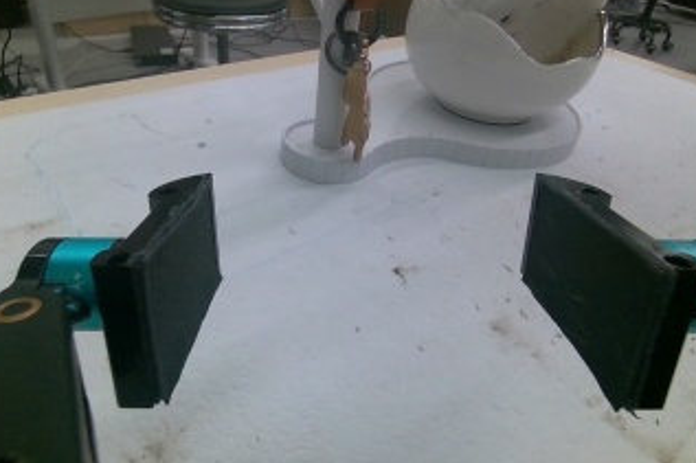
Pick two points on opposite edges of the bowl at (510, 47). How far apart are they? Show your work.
Real size ≈ 12.6 cm
Edge pixels: (411, 5), (581, 88)
Size in the image = √((581 - 411)² + (88 - 5)²) = 189 px
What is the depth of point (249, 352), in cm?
18.4
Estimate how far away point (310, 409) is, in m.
0.167
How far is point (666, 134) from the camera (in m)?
0.393
